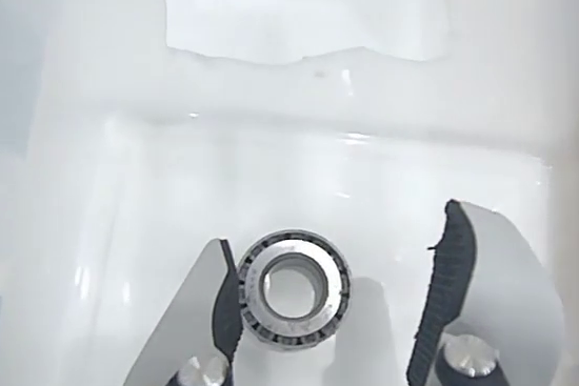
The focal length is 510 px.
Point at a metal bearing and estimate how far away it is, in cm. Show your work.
Position in the image: (305, 259)
Opposite edges: (294, 230), (294, 348)
Size in pixels = 348 - 230 = 118 px
Actual size: about 3.8 cm
Distance = focal length * actual size / size in pixels = 510 * 3.8 / 118 = 16.4 cm
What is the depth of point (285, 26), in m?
0.199
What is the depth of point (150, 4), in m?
0.132
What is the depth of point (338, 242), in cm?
18.2
